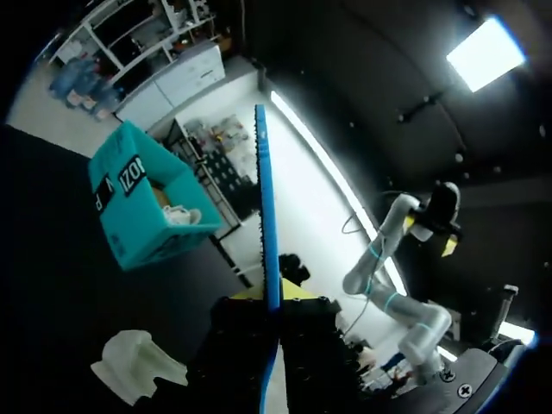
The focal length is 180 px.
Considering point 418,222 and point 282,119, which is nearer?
point 418,222

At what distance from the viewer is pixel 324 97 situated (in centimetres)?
284.5

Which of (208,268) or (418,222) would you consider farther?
(208,268)

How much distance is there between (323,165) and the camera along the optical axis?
11.107 feet

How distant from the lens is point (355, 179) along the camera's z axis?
3074mm

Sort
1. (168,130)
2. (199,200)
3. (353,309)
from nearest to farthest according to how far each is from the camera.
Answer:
(199,200) < (168,130) < (353,309)

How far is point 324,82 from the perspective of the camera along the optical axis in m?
2.57

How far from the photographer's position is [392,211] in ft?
1.71

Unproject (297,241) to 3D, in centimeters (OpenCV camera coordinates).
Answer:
(38.2, 52.7, 323.1)

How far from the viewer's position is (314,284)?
3.21 m

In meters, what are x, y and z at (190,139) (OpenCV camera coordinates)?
(-1.540, -1.290, 2.806)

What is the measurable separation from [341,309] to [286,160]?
3.14 metres

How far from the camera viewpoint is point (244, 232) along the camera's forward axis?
3.17m

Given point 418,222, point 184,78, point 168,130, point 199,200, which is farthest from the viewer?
point 168,130

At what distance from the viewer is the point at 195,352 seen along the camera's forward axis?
27.1 cm

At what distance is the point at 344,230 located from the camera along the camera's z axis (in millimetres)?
3326

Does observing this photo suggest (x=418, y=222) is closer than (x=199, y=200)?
Yes

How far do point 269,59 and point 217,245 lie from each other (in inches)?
152.65

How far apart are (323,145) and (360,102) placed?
985 millimetres

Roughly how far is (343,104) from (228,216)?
9.264ft

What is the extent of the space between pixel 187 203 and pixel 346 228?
3180 millimetres

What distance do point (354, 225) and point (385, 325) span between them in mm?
2785

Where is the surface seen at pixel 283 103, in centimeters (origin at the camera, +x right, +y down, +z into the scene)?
(11.8, -191.5, 283.8)
